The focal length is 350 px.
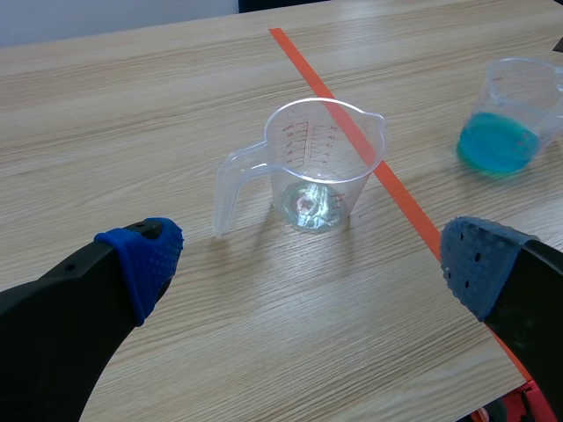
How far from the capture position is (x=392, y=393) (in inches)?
9.52

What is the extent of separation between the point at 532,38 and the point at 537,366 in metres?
0.67

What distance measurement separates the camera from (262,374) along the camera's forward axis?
24.6 centimetres

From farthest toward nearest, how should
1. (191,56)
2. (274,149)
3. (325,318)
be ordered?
(191,56) > (274,149) > (325,318)

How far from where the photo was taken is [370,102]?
17.10 inches

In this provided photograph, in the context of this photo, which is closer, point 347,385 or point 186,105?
point 347,385

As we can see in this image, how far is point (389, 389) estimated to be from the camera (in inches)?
9.59

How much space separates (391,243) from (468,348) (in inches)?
4.03

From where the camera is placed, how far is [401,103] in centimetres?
43.7

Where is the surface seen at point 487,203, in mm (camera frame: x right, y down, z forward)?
(205, -14, 346)

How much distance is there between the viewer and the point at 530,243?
8.2 cm

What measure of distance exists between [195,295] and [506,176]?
1.118ft

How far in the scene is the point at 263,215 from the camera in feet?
1.07

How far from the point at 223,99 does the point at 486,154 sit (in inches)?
11.97

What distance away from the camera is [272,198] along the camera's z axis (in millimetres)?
323

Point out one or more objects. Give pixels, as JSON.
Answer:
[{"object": "clear measuring beaker", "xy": [320, 165]}, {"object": "blue beaker", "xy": [507, 120]}]

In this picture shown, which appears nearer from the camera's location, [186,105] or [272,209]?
[272,209]

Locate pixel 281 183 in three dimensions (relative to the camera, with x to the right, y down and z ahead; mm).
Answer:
(-2, -27, 269)
